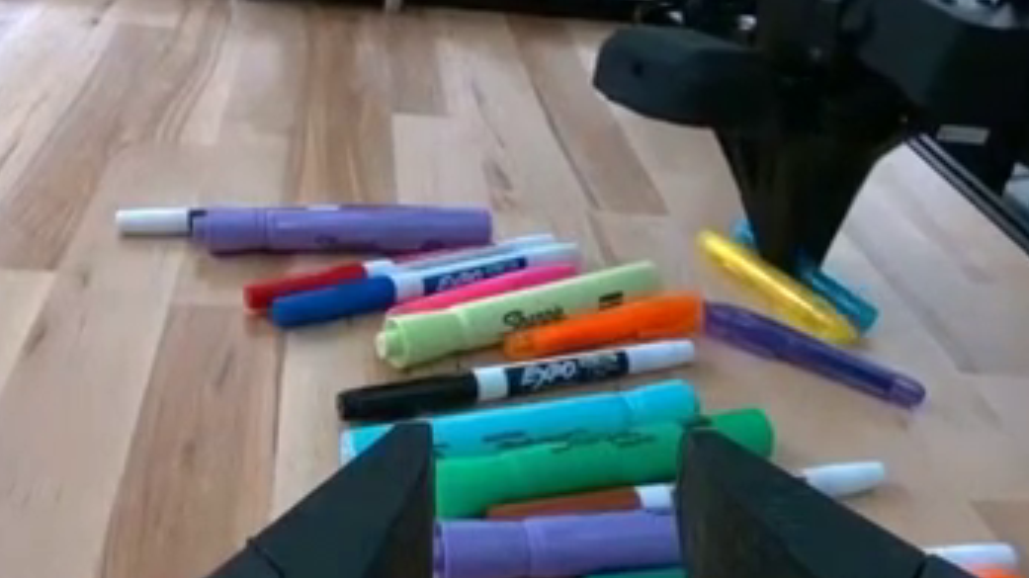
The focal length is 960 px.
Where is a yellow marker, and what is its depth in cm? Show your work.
Position in the image: (799, 306)
Opposite edges: (697, 238), (852, 342)
Span in pixels = sqrt((852 - 697)**2 + (342 - 238)**2) = 187 px
Real span ~ 8.5 cm
Distance from the camera = focal length * real span / span in pixels = 960 * 8.5 / 187 = 43.6 cm
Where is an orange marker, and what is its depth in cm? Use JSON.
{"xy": [668, 315], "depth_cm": 38.2}
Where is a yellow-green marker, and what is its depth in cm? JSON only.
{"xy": [470, 327], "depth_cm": 35.6}
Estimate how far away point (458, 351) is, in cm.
36.0
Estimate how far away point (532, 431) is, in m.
0.307
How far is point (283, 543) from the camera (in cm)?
7.4
